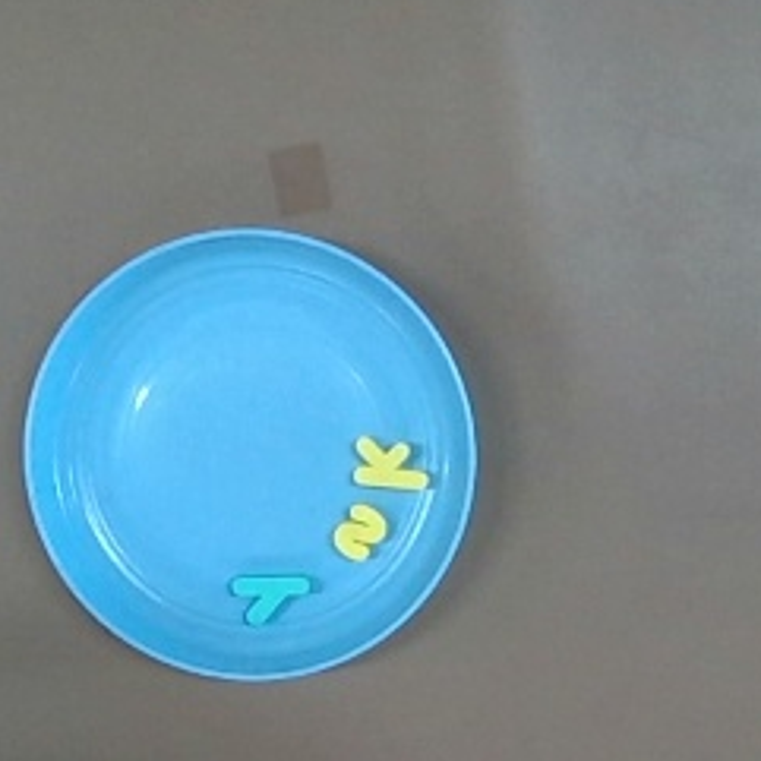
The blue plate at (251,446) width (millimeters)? 197
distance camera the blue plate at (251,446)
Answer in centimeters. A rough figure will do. 55
